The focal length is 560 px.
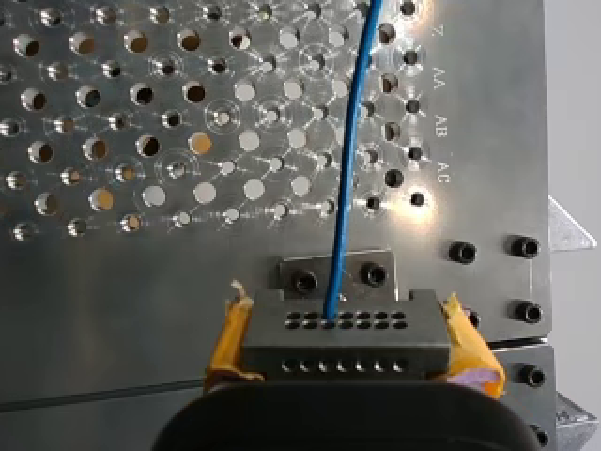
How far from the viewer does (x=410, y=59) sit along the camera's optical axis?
0.788ft

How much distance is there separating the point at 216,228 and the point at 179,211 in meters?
0.016

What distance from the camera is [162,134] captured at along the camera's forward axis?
0.759 feet

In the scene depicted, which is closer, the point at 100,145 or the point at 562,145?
the point at 100,145

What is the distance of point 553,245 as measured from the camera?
0.877 feet

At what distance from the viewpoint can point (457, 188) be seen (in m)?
0.246

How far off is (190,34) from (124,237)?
3.34 inches

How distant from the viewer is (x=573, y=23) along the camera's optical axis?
27.4cm

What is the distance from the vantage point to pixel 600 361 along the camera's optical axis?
11.98 inches

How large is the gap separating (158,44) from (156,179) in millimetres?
53

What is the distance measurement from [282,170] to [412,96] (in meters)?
0.064

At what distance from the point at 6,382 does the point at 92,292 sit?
49 mm

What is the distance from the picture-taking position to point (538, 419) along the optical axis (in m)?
0.258

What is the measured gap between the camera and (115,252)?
23.3 centimetres

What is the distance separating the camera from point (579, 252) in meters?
0.296

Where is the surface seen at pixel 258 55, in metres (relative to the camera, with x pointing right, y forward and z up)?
(-0.017, 0.233, 0.069)

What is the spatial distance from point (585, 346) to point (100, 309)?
0.817 feet

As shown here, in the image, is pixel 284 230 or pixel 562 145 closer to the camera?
pixel 284 230

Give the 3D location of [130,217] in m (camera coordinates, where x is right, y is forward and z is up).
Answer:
(-0.068, 0.232, 0.003)

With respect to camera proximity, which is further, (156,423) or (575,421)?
(575,421)

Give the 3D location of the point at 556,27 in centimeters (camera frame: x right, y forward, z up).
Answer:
(12.6, 27.4, 9.7)
